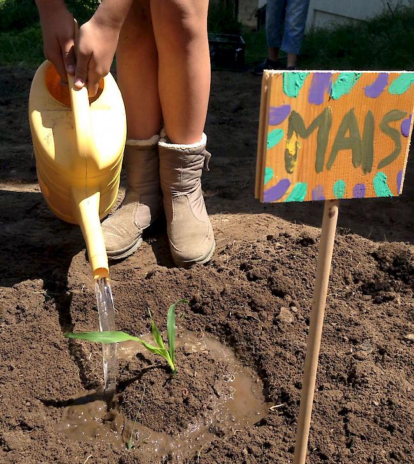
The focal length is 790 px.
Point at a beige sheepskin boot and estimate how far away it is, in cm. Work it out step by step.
Pixel: (185, 201)
Edges: (179, 144), (192, 265)
Span in pixels = sqrt((192 - 179)^2 + (265 - 144)^2) = 122 px
Real span: about 26.6 cm
Depth = focal length * real span / span in pixels = 790 * 26.6 / 122 = 172.2 cm
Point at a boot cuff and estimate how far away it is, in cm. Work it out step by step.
Pixel: (181, 145)
Edges: (159, 143), (206, 143)
Span in pixels = 206 - 159 = 47 px
Real span: about 10.1 cm
Depth = focal length * real span / span in pixels = 790 * 10.1 / 47 = 169.8 cm
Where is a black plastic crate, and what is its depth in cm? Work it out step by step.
Pixel: (227, 51)
Edges: (209, 34), (243, 68)
Span in pixels = sqrt((243 - 209)^2 + (68 - 34)^2) = 48 px
Real span: about 21.6 cm
Depth = focal length * real span / span in pixels = 790 * 21.6 / 48 = 355.5 cm
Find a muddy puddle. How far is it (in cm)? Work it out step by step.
Pixel: (197, 432)
Edges: (58, 430), (260, 390)
Span in pixels = sqrt((260 - 58)^2 + (430 - 390)^2) = 206 px
Real span: about 37.0 cm
Depth = focal length * real span / span in pixels = 790 * 37.0 / 206 = 141.9 cm
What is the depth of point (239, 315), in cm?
157.4
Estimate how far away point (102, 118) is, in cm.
151.5
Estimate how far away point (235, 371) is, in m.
1.503
